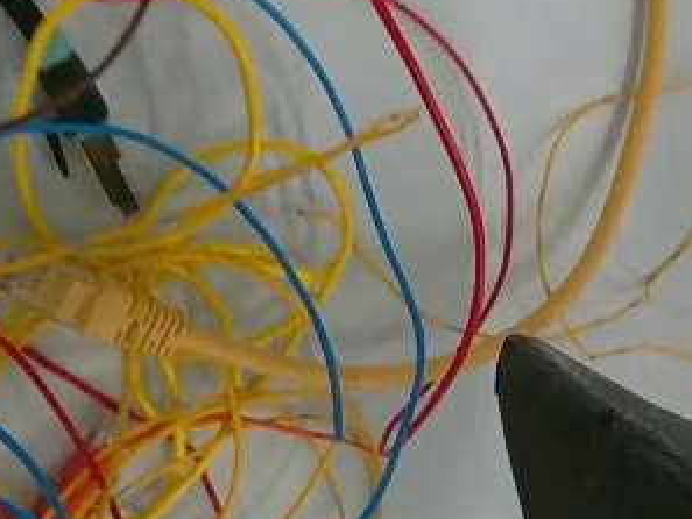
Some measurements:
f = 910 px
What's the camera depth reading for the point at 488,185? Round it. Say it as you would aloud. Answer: Twenty-seven centimetres
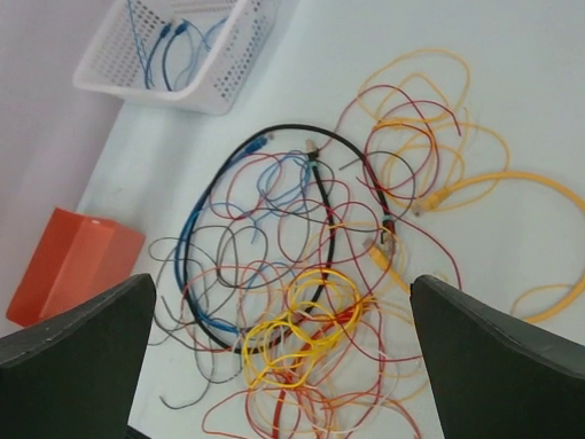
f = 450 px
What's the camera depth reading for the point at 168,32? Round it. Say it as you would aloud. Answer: Eighty-seven centimetres
